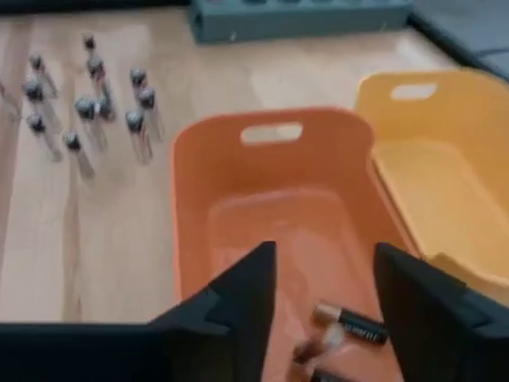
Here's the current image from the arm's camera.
Prompt: If this photo were flipped horizontally, which side of the grey power strip would the silver-and-black battery at (134, 116) appear on, right or left?
Response: right

Prompt: Slicing the image top to bottom at a point between the grey power strip and the silver-and-black battery at (134, 116), would the grey power strip be in the right or left half?
Response: right

Prompt: With view-space z negative in front of the camera, would the silver-and-black battery at (134, 116) or the grey power strip have a z of smaller magnitude? Answer the grey power strip or the silver-and-black battery at (134, 116).
Response: the silver-and-black battery

Prompt: In pixel coordinates where y counts downward from the top row, which of the silver-and-black battery at (134, 116) or the grey power strip has the larger y value?
Response: the silver-and-black battery

